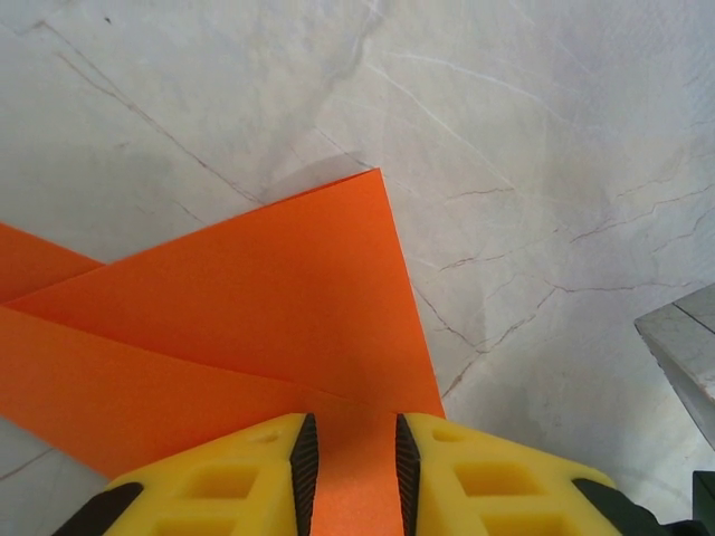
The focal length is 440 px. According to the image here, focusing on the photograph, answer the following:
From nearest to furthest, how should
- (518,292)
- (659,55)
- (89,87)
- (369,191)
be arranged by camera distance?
(89,87) → (369,191) → (518,292) → (659,55)

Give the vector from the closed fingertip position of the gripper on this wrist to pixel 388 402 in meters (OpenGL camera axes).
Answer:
(0.008, 0.004, -0.011)

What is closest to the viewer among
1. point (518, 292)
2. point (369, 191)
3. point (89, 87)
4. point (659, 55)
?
point (89, 87)

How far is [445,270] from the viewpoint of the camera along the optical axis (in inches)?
4.34

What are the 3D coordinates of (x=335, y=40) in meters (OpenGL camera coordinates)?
(-0.003, 0.047, -0.089)

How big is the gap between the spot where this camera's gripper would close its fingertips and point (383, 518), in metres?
0.030

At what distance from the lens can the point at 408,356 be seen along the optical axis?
106 mm

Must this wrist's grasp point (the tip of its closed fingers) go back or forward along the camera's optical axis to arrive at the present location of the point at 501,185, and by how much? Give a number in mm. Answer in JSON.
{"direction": "forward", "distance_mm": 25}

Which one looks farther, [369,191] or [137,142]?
[369,191]

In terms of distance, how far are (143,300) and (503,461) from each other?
0.214 feet

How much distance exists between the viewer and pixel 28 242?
2.61 inches

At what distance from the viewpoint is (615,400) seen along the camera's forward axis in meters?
0.160

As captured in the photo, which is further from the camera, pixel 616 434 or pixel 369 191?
pixel 616 434

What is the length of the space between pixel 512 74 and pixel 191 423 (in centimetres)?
11.3

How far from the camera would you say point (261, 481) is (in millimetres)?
64

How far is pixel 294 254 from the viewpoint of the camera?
0.088 meters

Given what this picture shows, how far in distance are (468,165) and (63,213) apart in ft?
0.288

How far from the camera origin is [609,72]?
137mm

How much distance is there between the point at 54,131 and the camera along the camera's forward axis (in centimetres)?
6.7

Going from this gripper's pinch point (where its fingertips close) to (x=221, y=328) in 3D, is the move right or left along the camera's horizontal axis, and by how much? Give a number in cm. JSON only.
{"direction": "left", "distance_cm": 2.5}

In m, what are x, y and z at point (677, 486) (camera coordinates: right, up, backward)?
(0.147, -0.098, -0.196)

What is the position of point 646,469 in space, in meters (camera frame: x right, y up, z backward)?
(0.122, -0.082, -0.179)

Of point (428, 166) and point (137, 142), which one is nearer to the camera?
point (137, 142)

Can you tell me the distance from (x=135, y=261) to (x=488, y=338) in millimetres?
91

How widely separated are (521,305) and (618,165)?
0.063m

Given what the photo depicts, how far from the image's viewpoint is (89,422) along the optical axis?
0.237 feet
